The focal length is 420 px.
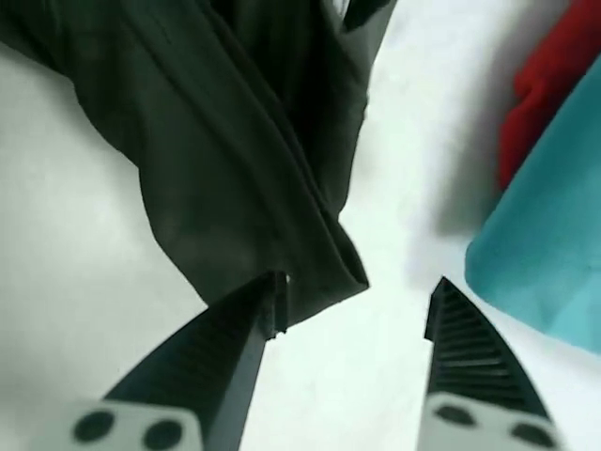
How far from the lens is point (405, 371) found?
0.18m

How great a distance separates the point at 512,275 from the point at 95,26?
15.0cm

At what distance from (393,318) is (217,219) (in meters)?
0.08

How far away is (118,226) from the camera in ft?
0.51

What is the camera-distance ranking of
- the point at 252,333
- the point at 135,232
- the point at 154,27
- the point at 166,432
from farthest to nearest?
the point at 135,232 > the point at 154,27 > the point at 252,333 > the point at 166,432

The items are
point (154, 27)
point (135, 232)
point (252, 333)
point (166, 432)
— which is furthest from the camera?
point (135, 232)

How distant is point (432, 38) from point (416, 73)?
1.2 centimetres

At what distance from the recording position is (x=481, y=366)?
3.52 inches

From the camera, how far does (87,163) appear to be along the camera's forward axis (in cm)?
15.0

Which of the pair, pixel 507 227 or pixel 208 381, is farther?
pixel 507 227

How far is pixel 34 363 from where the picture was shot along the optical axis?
172 mm

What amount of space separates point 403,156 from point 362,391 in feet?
0.33

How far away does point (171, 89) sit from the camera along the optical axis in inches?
5.38

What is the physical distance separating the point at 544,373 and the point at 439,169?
0.341ft

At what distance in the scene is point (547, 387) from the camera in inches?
7.32

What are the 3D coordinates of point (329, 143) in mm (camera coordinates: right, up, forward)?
(6, 27, 140)

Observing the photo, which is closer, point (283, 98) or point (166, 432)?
point (166, 432)

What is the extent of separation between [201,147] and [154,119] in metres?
0.02

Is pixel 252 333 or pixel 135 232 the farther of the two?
pixel 135 232

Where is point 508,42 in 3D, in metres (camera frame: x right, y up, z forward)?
(0.067, 0.062, 0.143)

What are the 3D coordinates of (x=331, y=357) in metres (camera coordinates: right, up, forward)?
(0.009, -0.055, 0.177)

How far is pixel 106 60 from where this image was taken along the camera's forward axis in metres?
0.13

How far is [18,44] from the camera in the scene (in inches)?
5.21
